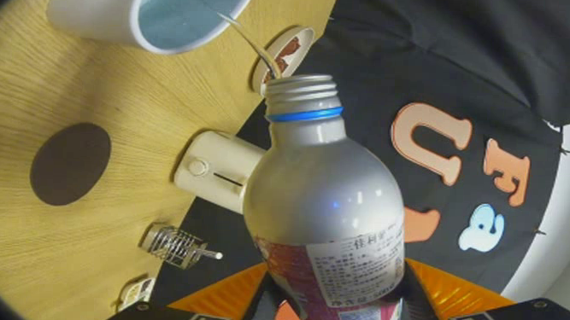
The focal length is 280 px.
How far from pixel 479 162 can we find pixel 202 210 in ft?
3.06

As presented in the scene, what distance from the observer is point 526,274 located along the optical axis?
2.791ft

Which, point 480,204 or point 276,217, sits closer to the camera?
point 276,217

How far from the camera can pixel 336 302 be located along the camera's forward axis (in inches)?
4.07

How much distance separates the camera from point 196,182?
1.538ft

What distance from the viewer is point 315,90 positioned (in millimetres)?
98

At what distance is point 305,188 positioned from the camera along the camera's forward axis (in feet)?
0.31

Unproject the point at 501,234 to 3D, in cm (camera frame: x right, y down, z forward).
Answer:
(78.5, 32.1, 77.3)

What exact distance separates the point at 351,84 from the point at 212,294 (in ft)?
2.75

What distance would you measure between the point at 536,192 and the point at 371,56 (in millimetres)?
915

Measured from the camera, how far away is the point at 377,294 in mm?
104

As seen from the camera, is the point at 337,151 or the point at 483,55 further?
the point at 483,55

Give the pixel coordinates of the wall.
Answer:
(462, 18)

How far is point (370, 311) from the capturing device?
0.348 feet

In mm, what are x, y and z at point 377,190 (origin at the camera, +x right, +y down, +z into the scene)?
(33, 13, 97)

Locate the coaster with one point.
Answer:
(71, 165)

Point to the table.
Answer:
(10, 96)

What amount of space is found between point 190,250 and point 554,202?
1.49m

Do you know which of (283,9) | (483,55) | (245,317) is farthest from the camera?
(483,55)

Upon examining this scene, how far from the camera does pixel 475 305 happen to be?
0.245 feet

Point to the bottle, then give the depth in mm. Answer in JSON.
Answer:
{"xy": [325, 189], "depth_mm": 94}
